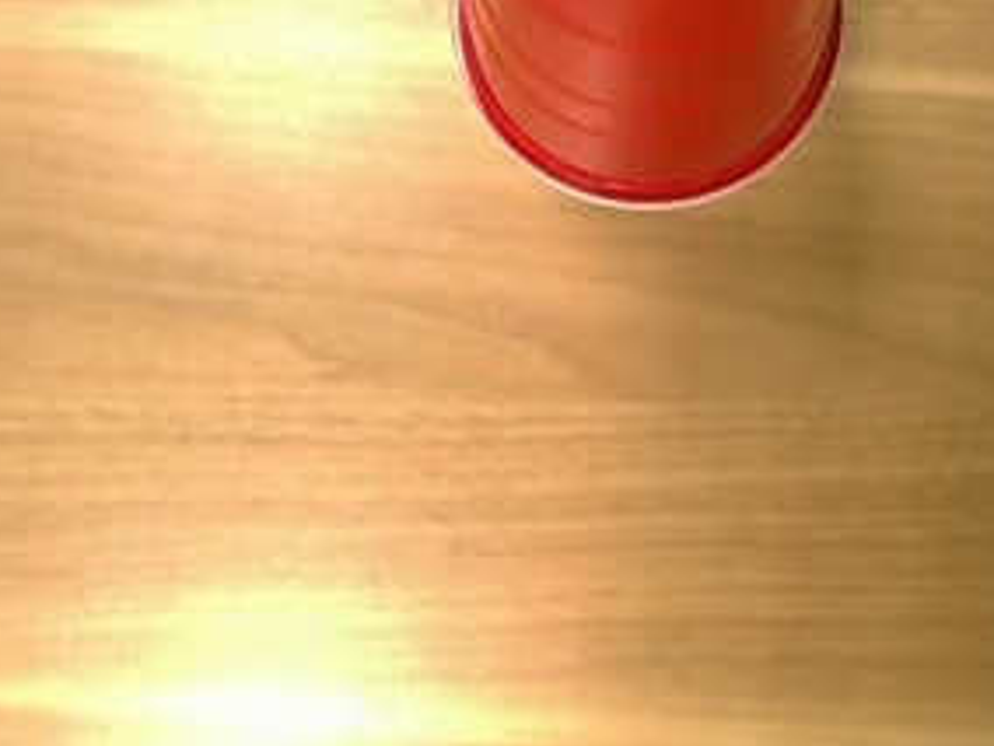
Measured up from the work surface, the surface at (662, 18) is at 8.4 centimetres.
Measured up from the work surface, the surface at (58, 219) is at 0.0 centimetres.
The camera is 33.3 centimetres above the work surface.
